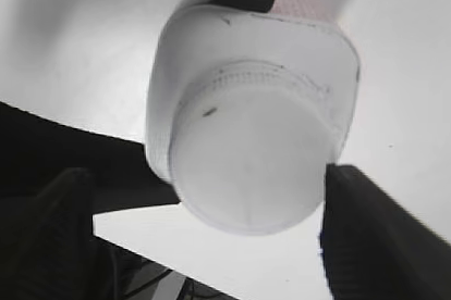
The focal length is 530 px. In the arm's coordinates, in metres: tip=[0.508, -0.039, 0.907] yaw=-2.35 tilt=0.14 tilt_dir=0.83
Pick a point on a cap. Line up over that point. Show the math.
Cap: at (250, 164)
Spot straight below the gripper: (209, 204)
Error right in the picture ≈ 0.009 m
Error up in the picture ≈ 0.011 m
Picture right, in the arm's axes = (cos(yaw), sin(yaw)) = (cos(-2.35), sin(-2.35)) = (-0.703, -0.711)
Picture up, in the arm's axes = (-sin(yaw), cos(yaw)) = (0.711, -0.703)
Move = error right × picture right + error up × picture up = 0.009 × (-0.703, -0.711) + 0.011 × (0.711, -0.703) = (0.001, -0.014) m
Target = tip + move = (0.508, -0.039) + (0.001, -0.014) = (0.509, -0.053) m
Distance to move = √(0.001² + (-0.014)²) = 0.014 m
Already lined up (within 0.02 m)? 0.014 < 0.02, so yes
